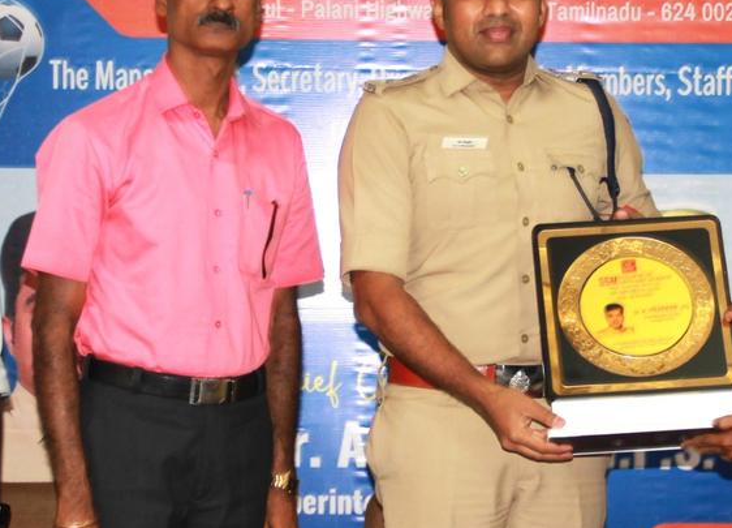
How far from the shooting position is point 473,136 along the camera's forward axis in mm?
3162

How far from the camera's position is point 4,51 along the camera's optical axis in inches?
173

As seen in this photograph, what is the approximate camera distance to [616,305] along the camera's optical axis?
9.69 ft

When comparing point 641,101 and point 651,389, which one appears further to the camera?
point 641,101

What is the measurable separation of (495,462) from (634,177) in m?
0.76

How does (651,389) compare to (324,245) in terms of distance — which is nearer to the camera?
(651,389)

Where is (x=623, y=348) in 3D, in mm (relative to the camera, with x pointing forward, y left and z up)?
(2946, -518, -170)

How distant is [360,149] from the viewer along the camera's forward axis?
10.4 ft

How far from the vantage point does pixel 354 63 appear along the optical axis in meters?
4.41

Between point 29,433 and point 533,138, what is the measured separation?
1953 mm

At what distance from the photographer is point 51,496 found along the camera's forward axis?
13.1 feet

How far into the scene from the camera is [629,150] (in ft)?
11.0

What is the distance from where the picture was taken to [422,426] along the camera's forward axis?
305 cm

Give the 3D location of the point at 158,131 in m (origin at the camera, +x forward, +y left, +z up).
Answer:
(3.31, 0.46, 0.29)

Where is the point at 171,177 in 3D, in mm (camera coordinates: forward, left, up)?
(3290, 427, 188)

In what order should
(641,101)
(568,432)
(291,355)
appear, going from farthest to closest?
(641,101), (291,355), (568,432)

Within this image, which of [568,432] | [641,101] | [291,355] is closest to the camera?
[568,432]

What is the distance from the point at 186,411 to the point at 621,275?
978 millimetres

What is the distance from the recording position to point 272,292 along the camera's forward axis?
3.47m

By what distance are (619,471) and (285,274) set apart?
4.64ft

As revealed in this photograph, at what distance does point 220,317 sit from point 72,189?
0.42m

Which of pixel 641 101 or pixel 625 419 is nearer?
pixel 625 419

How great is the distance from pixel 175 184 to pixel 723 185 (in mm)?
1827
